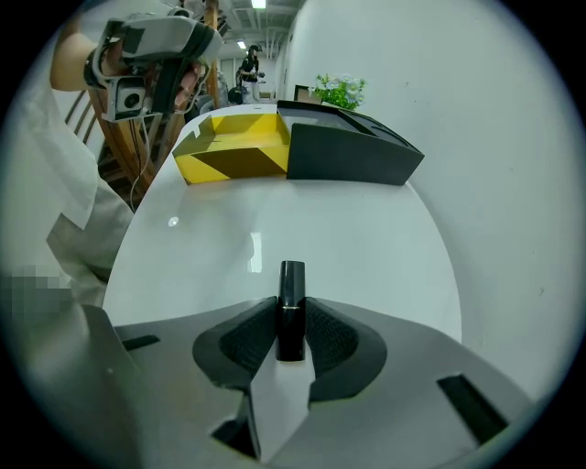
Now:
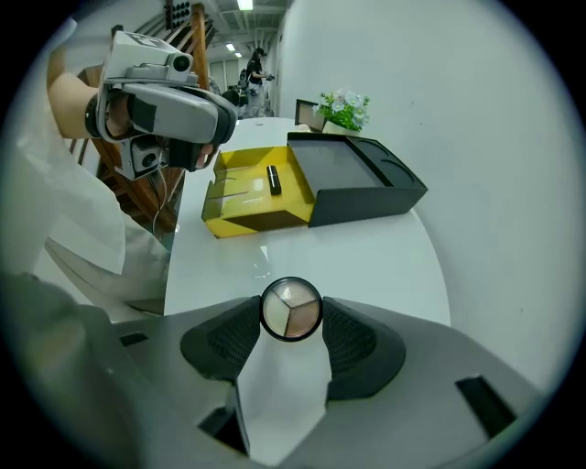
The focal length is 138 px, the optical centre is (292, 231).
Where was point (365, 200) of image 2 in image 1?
[351, 150]
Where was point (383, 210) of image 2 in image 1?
[374, 172]
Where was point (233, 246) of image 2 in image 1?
[202, 191]
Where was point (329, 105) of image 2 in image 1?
[325, 87]
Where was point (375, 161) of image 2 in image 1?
[365, 125]
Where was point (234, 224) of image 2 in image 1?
[205, 165]
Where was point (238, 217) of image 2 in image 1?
[208, 153]
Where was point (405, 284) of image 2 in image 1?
[402, 251]
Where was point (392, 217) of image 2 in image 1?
[385, 186]
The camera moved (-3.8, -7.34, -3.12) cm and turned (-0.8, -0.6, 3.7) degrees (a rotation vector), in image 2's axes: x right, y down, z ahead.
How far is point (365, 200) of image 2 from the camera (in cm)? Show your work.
Same point in image 1: (351, 150)
Lens distortion: too large to triangulate
Estimated depth ≈ 20.0 cm
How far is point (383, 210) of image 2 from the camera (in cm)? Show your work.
Same point in image 1: (374, 172)
Lens distortion: too large to triangulate
Estimated depth ≈ 23.7 cm
